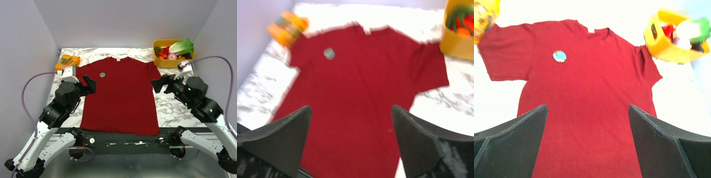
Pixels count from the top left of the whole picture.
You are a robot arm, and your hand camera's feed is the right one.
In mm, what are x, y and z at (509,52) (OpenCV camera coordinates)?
(-253, -114, 434)

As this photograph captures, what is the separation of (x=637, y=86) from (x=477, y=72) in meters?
0.530

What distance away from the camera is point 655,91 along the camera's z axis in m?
0.622

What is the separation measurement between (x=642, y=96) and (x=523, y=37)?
0.484 m

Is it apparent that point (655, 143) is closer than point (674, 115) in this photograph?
Yes

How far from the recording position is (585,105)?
18.56 inches

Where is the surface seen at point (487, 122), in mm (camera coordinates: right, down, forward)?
(-263, 79, 357)

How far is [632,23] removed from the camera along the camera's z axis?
0.732m

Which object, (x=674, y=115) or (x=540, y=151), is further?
(x=674, y=115)

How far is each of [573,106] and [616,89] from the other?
0.180m

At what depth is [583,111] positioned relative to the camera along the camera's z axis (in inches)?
18.22

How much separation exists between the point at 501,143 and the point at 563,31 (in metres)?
0.532

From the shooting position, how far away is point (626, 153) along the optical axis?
0.467 meters

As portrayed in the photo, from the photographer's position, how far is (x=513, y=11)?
1.611ft

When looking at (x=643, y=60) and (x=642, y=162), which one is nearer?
(x=642, y=162)

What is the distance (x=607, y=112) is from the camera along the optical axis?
0.493 metres

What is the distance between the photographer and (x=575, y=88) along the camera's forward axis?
47.9 cm
